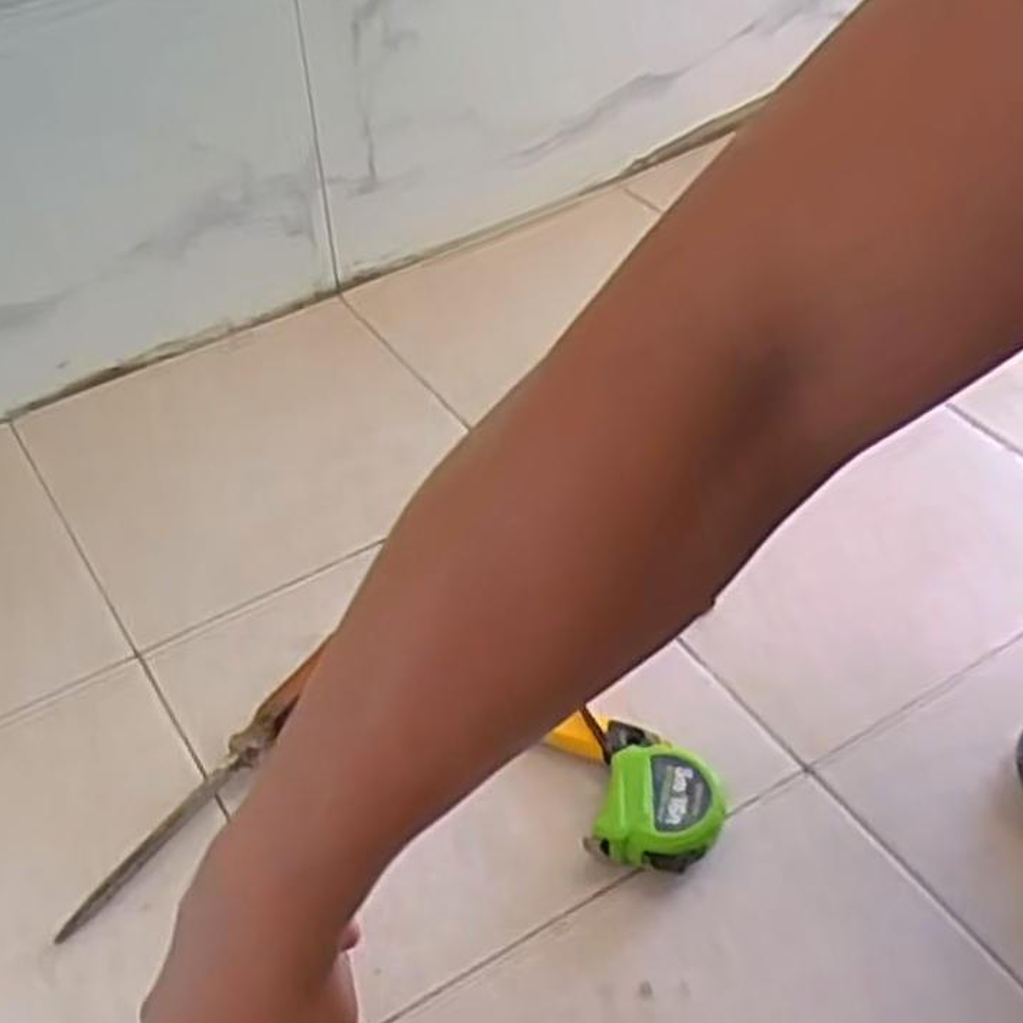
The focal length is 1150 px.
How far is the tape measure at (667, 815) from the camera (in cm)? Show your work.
Edge pixels: (594, 817), (726, 816)
Physical span ~ 7.3 cm
Span in the image = sqrt((726 - 594)**2 + (817 - 816)**2) = 132 px
Depth = focal length * physical span / span in the image = 1150 * 7.3 / 132 = 63.6 cm
